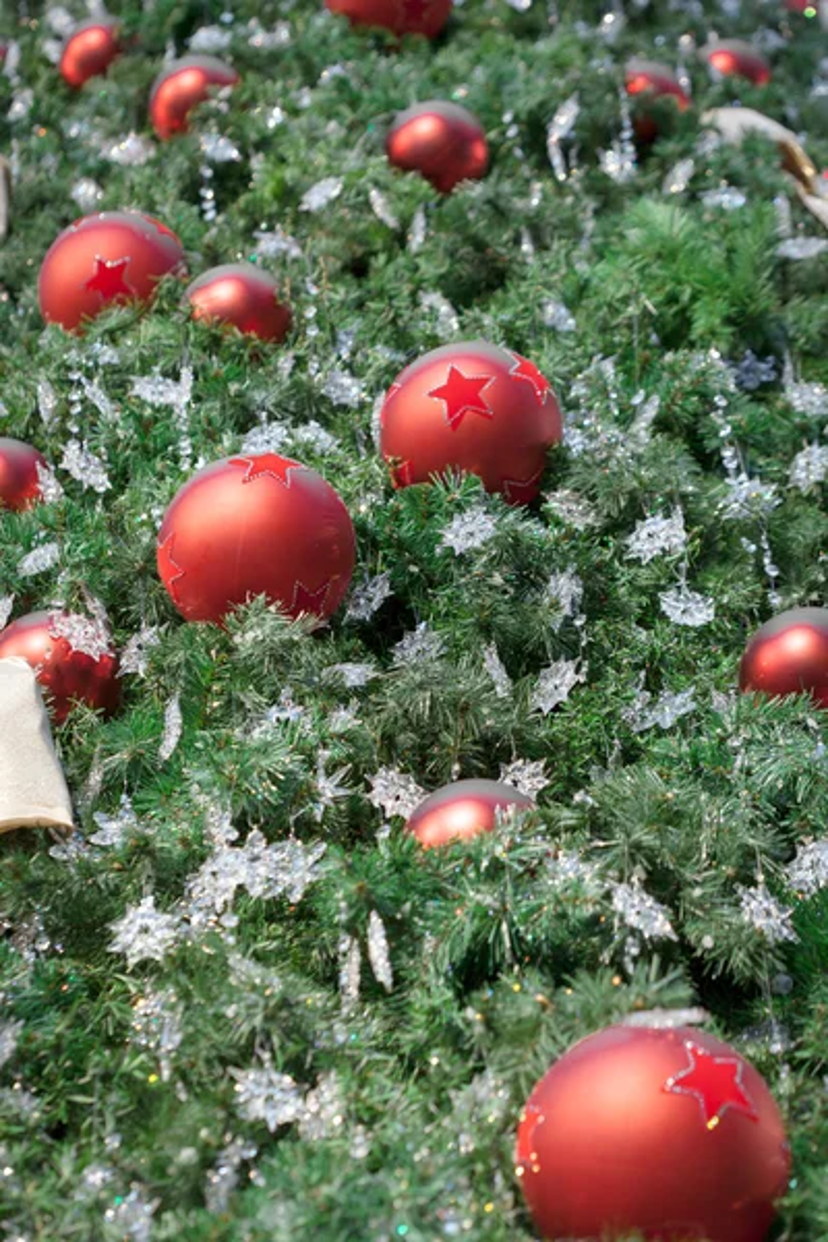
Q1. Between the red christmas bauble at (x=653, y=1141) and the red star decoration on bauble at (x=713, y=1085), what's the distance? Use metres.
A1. The 3D distance between the red christmas bauble at (x=653, y=1141) and the red star decoration on bauble at (x=713, y=1085) comes to 0.06 metres.

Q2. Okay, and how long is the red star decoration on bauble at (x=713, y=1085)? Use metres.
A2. The overall length of the red star decoration on bauble at (x=713, y=1085) works out to 0.07 metres.

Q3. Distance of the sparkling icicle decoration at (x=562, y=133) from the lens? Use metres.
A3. The distance from the camera to the sparkling icicle decoration at (x=562, y=133) is 2.96 metres.

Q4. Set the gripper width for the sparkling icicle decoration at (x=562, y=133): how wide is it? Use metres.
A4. In reality, the sparkling icicle decoration at (x=562, y=133) is 0.03 metres wide.

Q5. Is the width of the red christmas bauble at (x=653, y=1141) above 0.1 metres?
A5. Yes.

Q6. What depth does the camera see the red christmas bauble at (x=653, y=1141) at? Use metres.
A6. The depth of the red christmas bauble at (x=653, y=1141) is 1.59 metres.

